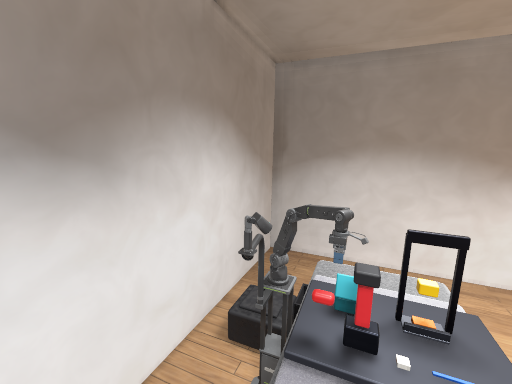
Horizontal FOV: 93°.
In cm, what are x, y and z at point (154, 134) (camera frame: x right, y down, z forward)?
(-70.7, -40.1, 169.2)

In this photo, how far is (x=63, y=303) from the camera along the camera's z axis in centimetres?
124.2

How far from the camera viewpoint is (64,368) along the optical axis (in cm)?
127.3

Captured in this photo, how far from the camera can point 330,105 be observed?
3.59 m

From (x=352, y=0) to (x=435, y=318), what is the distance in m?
2.52

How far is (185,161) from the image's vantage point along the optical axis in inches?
79.39

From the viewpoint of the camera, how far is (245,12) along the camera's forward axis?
2.37 metres

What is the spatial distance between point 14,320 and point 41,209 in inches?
19.31

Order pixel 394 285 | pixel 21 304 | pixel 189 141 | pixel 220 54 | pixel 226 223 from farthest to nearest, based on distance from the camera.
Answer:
pixel 226 223, pixel 220 54, pixel 189 141, pixel 394 285, pixel 21 304

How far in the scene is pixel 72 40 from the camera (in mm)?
1179

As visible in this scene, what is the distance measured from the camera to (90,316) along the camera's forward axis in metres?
1.38

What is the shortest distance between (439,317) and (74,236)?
194.7cm

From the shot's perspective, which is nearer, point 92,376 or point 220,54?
point 92,376

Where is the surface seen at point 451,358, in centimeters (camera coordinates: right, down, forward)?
(81.6, 69.5, 101.4)

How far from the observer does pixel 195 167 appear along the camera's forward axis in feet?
7.04

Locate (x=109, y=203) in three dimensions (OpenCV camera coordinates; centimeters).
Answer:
(-86.1, 6.8, 142.7)

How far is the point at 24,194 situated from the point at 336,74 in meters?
3.68

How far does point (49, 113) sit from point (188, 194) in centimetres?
110.7

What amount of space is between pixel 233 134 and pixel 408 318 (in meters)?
2.22

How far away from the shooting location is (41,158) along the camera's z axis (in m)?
1.10

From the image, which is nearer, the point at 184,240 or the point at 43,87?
the point at 43,87

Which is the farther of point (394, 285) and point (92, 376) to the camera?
point (394, 285)

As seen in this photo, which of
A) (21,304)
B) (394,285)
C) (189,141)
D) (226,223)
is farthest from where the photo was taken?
(226,223)
